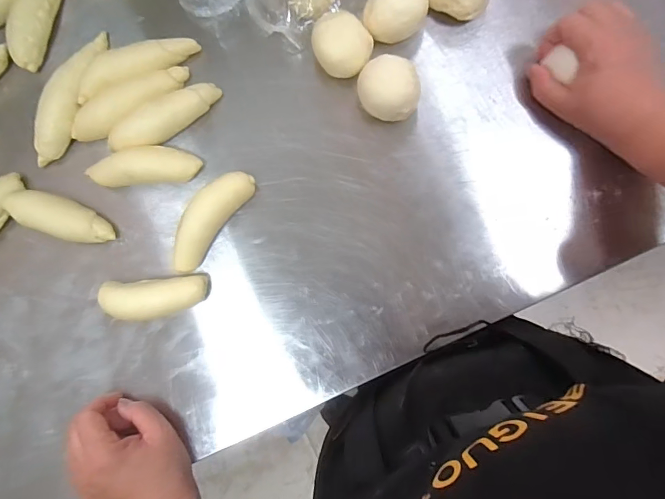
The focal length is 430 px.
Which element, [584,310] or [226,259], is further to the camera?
[584,310]

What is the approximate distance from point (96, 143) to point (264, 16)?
217mm

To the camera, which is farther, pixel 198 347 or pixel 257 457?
pixel 257 457

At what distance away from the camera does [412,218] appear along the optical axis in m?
0.406

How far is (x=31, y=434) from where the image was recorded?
0.393 meters

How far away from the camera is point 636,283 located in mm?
1311

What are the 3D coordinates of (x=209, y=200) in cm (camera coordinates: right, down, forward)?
(-11.1, -4.4, 38.2)

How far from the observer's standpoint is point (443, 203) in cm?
40.3

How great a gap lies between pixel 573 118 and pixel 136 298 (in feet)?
1.379

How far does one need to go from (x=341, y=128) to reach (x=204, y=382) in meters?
0.279

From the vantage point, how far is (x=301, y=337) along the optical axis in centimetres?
40.4

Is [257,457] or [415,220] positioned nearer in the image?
[415,220]

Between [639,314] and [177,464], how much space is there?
4.584ft

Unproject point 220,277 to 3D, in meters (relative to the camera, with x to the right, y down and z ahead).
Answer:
(-0.108, 0.026, 0.409)

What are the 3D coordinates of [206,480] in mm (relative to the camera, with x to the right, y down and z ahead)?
(-348, 637, 1167)

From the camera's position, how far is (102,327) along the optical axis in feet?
1.302

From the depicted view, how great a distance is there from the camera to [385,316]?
15.77 inches

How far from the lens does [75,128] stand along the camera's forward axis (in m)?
0.413

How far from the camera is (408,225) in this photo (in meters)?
0.405

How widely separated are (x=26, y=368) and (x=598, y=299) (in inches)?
54.23

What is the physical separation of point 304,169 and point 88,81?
22.9 cm
